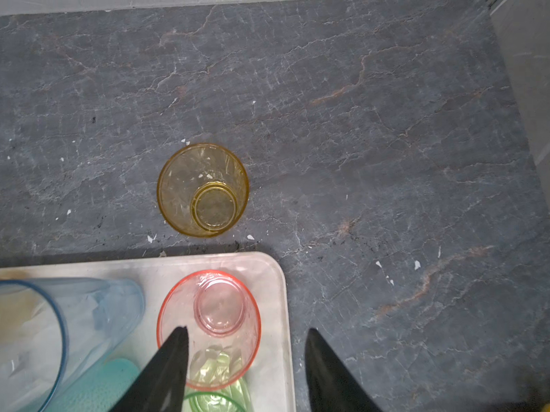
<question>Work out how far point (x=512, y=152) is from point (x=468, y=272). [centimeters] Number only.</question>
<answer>17.1</answer>
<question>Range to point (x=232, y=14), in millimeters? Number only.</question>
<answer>348</answer>
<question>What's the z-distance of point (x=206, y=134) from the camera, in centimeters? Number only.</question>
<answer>30.8</answer>
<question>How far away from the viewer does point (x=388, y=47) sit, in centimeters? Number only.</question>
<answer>36.7</answer>
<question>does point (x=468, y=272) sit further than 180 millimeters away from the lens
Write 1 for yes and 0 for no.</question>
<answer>1</answer>
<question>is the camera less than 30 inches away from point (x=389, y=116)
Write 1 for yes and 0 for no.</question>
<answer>1</answer>
